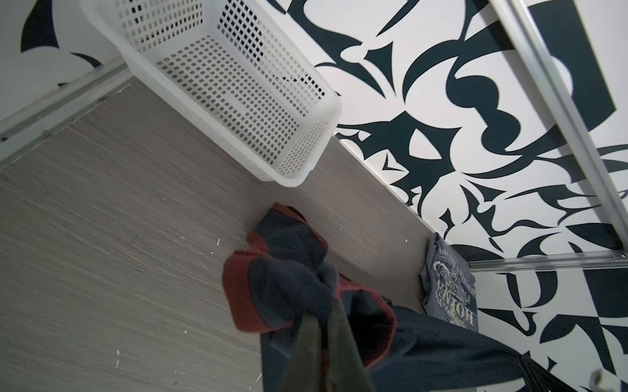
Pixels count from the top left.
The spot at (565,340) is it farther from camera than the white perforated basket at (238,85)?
Yes
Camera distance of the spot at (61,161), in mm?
Somewhere near 284 millimetres.
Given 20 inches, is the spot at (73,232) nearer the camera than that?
Yes
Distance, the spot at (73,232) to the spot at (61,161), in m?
Looks like 0.089 metres.
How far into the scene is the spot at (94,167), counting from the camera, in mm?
The depth is 301 millimetres.
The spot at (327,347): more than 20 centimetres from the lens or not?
No
